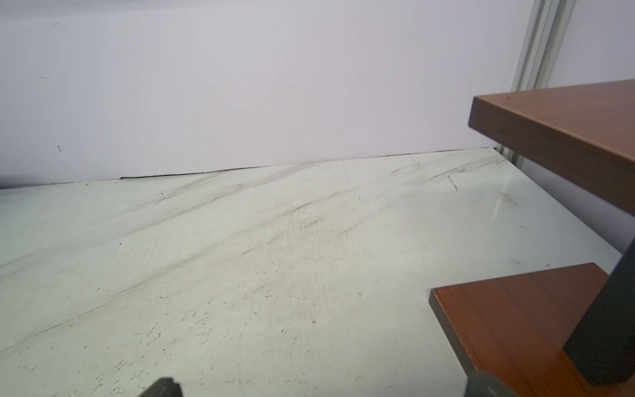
Q: Work out how far the spot at pixel x=192, y=197 is from the spot at pixel x=215, y=310.
[A] 196 mm
[B] 366 mm
A: [A]
Q: Give me the range from the camera to the spot at pixel x=215, y=310.
[A] 261 mm
[B] 172 mm
A: [A]
Q: camera to the spot at pixel x=202, y=60 distance pls
[A] 249 mm
[B] 396 mm
A: [B]
Q: Range to the spot at pixel x=192, y=197?
[A] 870 mm
[B] 414 mm
[C] 1828 mm
[D] 197 mm
A: [B]
